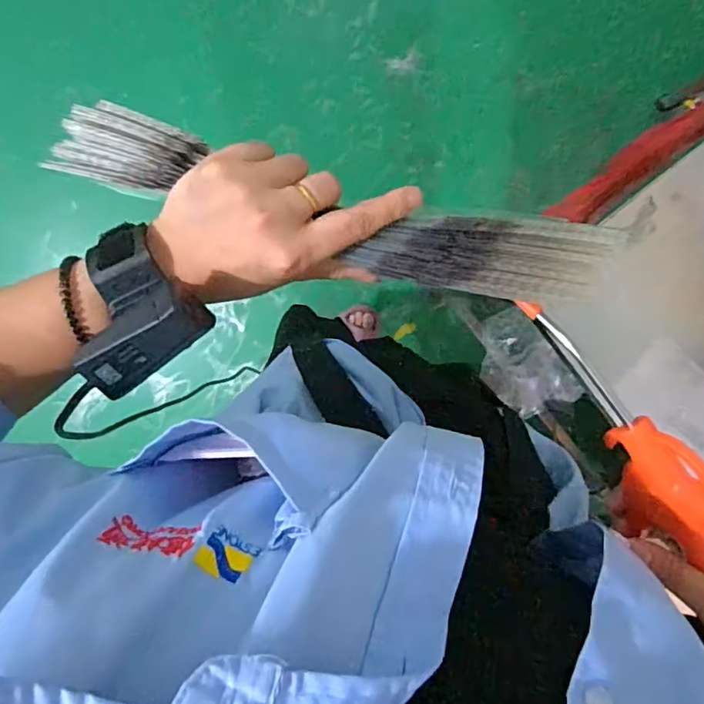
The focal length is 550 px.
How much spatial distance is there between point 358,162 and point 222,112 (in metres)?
0.34

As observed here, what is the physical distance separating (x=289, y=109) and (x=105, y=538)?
127.1cm

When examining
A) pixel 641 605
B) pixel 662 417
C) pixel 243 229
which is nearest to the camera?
pixel 641 605

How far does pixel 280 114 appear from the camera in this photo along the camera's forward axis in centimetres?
129.8

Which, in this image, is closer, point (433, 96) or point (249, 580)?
point (249, 580)

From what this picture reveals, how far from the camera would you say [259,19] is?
1270mm

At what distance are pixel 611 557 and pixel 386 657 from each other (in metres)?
0.12

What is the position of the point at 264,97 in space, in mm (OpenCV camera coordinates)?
(-206, -598, 1301)

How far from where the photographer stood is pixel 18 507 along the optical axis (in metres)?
0.22

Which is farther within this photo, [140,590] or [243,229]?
[243,229]

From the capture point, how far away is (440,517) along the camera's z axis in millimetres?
230

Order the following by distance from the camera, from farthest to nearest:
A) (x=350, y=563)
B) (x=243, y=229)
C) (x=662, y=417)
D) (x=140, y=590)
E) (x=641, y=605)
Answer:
1. (x=662, y=417)
2. (x=243, y=229)
3. (x=641, y=605)
4. (x=350, y=563)
5. (x=140, y=590)

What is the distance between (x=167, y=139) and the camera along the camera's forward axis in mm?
295

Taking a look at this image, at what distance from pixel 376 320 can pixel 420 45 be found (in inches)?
25.08

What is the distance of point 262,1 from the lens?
1.26 meters

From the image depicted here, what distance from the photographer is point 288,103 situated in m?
1.30

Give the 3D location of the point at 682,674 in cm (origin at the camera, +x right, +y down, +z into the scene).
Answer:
(13.8, 13.4, 23.0)

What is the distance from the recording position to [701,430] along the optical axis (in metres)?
0.70

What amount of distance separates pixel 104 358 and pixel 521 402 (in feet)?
3.57

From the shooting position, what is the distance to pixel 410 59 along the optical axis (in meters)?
1.26

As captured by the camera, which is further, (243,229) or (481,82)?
(481,82)

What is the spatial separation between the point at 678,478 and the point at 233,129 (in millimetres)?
1260

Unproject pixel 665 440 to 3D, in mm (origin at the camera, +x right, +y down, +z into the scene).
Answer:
(166, 47, 293)
